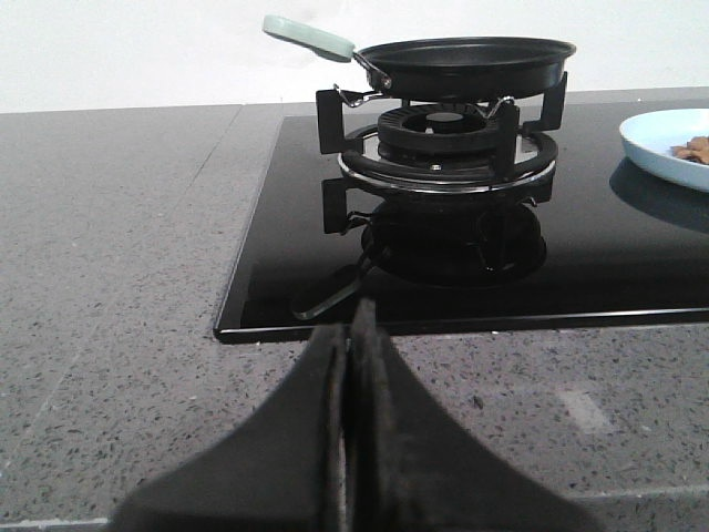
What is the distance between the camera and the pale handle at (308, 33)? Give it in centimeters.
around 35.8 centimeters
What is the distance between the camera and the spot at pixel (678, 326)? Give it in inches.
around 9.7 inches
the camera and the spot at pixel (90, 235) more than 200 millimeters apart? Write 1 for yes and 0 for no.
1
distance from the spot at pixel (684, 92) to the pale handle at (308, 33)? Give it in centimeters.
around 56.1 centimeters
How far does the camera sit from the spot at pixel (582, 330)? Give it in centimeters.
around 24.6 centimeters
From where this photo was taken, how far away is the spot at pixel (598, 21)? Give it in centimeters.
around 67.8 centimeters
